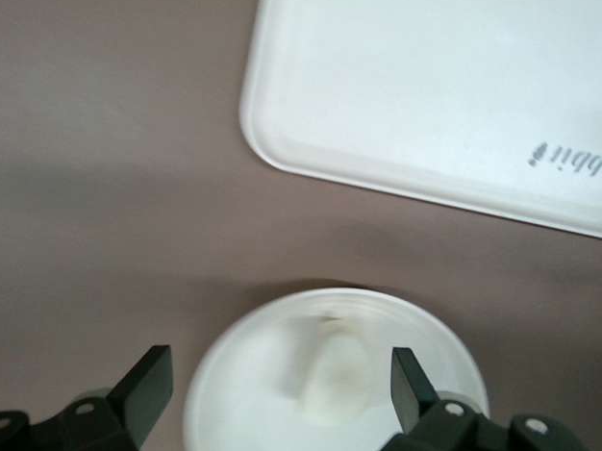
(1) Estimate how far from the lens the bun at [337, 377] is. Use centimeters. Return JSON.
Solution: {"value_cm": 24.5}
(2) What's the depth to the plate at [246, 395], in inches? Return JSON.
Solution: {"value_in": 10.2}
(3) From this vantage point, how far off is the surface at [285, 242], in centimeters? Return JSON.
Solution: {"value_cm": 25.0}
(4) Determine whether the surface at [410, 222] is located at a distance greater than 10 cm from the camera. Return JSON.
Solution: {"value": true}
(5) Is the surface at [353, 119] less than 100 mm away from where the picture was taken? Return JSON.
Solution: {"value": false}
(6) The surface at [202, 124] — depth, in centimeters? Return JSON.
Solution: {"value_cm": 24.0}
